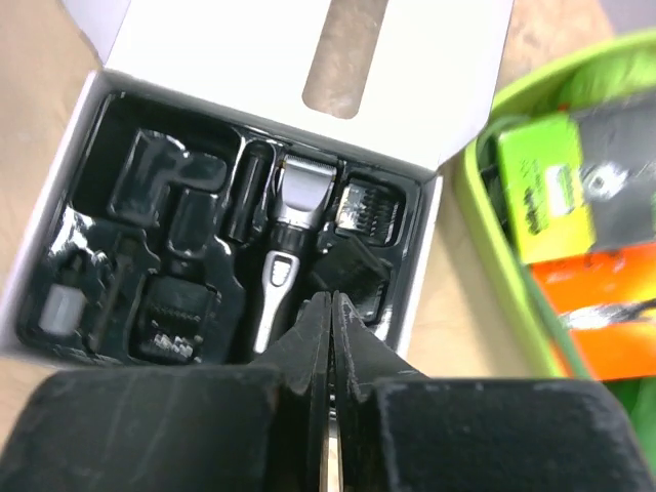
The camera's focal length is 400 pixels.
In this picture, how far from the camera is the point at (x=213, y=248) in cm? Number only. 29.4
how far away is the point at (x=273, y=85) from the camera in this shot
(Unit: cm) Number only. 30.4
Looking at this photo, what's the depth of the point at (x=457, y=164) in cm? Number only. 31.8
is the point at (x=212, y=95) further away than 60 cm from cam
Return a boolean. false
Depth reading at the point at (x=421, y=52) in cm? Number only. 32.3
From the viewpoint of this shot, is the point at (x=302, y=220) under 14 cm away? Return a boolean. false
